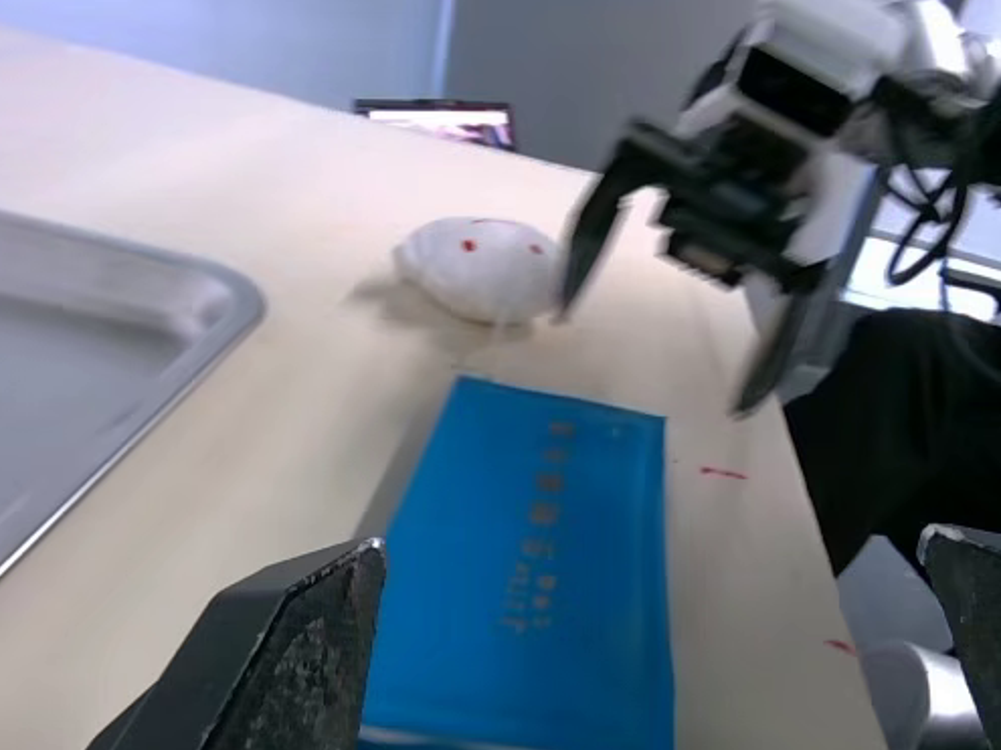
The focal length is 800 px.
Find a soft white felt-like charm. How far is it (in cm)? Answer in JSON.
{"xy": [488, 267], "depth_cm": 37.8}
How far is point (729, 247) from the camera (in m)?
0.308
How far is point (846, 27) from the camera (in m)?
0.286
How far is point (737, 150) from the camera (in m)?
0.307
